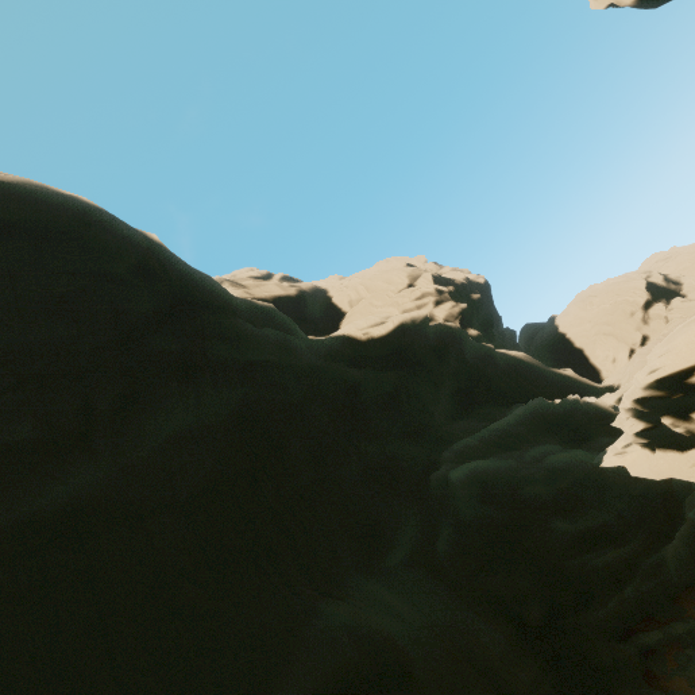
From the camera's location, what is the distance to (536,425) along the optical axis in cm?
2604

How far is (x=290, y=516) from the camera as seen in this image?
58.0 feet

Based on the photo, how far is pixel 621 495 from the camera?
647 inches

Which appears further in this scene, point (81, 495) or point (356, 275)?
point (356, 275)

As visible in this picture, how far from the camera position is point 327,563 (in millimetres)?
17100

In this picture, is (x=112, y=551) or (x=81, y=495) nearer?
(x=112, y=551)

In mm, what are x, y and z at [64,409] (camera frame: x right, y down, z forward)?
(-10081, 2236, 15435)

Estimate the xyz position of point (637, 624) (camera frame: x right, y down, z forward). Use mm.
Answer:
(13079, 12487, 18959)

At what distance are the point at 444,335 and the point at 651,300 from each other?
26919 mm

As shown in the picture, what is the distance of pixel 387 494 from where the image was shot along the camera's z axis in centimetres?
2103

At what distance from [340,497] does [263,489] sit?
3627mm

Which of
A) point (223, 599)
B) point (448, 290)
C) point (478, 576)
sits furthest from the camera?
point (448, 290)

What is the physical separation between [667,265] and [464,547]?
7288 centimetres

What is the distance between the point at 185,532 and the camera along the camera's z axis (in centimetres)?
1594

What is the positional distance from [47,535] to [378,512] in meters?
12.4

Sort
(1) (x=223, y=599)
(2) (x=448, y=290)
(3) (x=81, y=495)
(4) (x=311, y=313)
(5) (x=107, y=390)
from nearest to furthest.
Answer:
(1) (x=223, y=599) < (3) (x=81, y=495) < (5) (x=107, y=390) < (2) (x=448, y=290) < (4) (x=311, y=313)

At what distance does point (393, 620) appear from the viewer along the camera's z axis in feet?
46.1

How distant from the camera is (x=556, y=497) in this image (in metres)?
16.6

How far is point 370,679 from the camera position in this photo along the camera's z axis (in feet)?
38.1

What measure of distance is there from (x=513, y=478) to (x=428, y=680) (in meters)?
8.74

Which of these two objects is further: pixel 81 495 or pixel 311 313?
pixel 311 313

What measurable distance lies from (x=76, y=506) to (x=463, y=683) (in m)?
14.0

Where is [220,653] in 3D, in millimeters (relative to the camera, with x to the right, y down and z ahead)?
(-3627, 8790, 12167)
